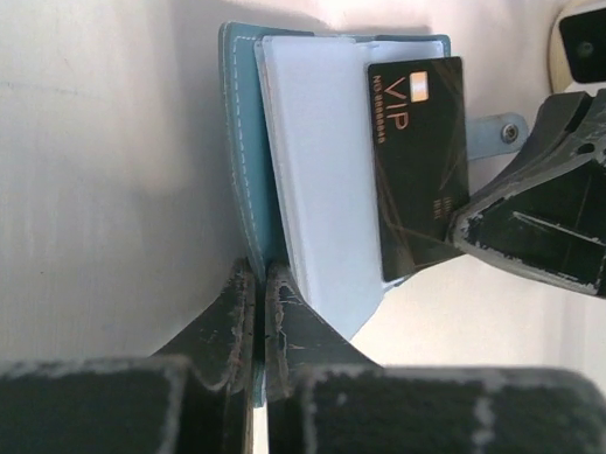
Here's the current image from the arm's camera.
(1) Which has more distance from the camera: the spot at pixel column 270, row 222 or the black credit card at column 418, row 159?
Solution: The black credit card at column 418, row 159, I'd say.
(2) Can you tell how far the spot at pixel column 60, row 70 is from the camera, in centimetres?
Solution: The camera is 10.6 cm from the spot at pixel column 60, row 70.
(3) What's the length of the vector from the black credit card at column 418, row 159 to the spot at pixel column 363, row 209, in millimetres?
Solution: Approximately 40 mm.
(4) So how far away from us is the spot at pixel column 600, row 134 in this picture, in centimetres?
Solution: Approximately 24.0 cm.
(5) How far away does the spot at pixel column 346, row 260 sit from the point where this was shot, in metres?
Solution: It's about 0.165 m away.
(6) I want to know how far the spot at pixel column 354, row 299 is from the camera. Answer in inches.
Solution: About 6.8 in.
